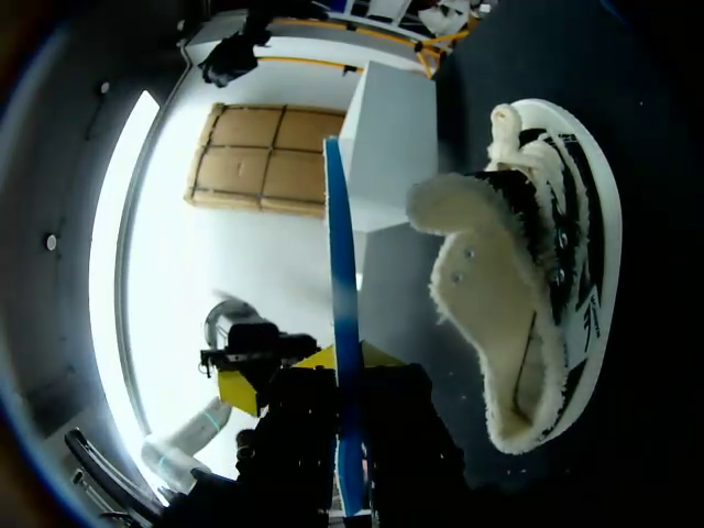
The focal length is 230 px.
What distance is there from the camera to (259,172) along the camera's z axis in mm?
1350

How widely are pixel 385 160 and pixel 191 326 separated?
169.2 centimetres

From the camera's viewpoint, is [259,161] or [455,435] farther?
[259,161]

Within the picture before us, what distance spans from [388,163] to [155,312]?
1.895 m

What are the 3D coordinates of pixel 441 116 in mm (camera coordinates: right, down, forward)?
(156, -252, 327)

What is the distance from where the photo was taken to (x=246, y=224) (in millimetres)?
1441

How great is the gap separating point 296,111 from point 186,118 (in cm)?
102.1

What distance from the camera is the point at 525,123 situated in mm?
107

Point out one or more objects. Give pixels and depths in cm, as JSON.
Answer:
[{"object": "insole", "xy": [342, 320], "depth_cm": 8.5}]

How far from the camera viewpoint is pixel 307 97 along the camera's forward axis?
1.484m

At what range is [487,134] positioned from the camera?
217 mm

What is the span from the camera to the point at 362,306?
687 millimetres

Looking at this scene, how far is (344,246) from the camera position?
9.2cm

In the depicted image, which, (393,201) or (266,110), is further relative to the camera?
(266,110)

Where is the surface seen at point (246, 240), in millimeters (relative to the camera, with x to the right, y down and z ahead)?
(-697, -139, 1442)

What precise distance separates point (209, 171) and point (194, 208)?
294 millimetres

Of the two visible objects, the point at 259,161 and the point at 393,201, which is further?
the point at 259,161

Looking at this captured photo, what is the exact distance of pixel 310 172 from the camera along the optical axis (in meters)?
1.393
